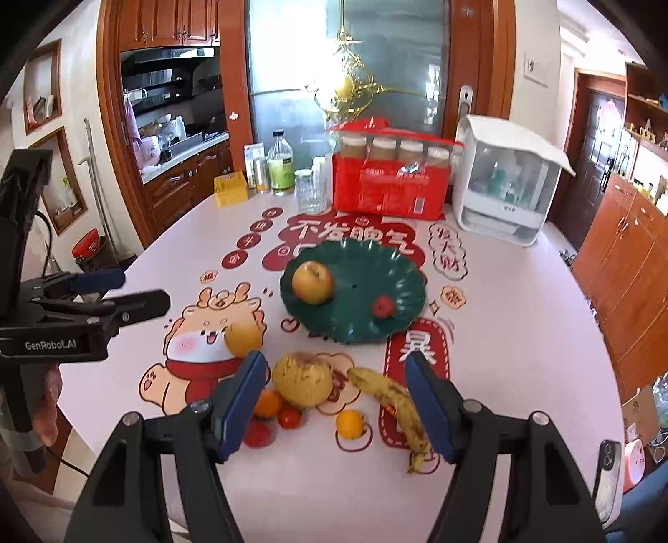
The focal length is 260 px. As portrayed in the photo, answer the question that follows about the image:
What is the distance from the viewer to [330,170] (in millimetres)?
628

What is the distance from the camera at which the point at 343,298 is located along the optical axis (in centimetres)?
41.3

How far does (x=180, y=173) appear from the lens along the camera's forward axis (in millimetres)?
1317

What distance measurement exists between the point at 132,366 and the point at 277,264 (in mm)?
334

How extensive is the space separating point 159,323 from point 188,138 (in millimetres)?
1598

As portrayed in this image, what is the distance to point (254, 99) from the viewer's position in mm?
625

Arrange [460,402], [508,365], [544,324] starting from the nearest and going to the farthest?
[460,402]
[508,365]
[544,324]

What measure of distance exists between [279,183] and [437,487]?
775mm

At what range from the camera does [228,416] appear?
74mm

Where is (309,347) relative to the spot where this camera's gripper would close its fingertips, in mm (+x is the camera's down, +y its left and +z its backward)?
(49, 38, -226)

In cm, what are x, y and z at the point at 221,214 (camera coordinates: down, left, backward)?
(-20.6, 32.1, -65.1)

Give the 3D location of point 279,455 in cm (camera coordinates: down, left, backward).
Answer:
(19.4, 6.5, -24.5)

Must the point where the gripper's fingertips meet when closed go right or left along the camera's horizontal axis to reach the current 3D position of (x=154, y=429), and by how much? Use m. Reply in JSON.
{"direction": "left", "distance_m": 0.064}

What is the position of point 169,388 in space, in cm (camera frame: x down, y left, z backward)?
(14.7, 24.1, -29.4)

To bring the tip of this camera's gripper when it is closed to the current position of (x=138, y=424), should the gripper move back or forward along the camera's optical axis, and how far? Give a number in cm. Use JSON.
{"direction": "back", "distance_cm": 7.2}

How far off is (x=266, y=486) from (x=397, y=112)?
0.847m

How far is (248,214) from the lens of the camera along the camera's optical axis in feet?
2.110

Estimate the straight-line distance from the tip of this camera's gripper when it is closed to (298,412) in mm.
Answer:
180

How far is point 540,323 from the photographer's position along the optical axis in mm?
371

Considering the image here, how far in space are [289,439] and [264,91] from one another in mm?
882

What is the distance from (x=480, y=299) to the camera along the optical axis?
16.49 inches

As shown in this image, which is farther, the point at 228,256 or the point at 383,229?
the point at 383,229

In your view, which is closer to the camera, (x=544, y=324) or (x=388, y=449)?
(x=388, y=449)

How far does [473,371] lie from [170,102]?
2.531m

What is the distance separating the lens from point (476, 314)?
39.5cm

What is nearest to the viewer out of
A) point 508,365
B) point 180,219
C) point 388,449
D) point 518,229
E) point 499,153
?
point 388,449
